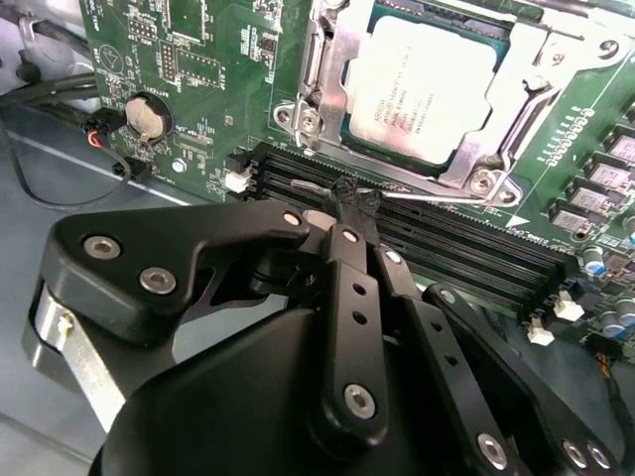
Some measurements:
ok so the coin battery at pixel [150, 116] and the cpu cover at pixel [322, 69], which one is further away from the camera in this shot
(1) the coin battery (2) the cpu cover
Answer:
(1)
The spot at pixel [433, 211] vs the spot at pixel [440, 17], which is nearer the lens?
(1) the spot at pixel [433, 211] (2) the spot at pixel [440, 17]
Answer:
(2)
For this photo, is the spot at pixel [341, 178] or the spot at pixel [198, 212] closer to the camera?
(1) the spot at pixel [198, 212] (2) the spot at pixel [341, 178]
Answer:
(1)
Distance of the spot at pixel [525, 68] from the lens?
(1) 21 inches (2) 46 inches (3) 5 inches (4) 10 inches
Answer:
(3)
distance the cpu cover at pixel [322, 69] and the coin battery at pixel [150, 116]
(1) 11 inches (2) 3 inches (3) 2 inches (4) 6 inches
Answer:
(2)
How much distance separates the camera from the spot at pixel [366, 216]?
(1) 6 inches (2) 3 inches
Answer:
(1)
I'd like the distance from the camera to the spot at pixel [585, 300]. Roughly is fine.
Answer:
6 inches
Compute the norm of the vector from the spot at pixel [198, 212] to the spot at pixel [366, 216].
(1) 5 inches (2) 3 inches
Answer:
(2)
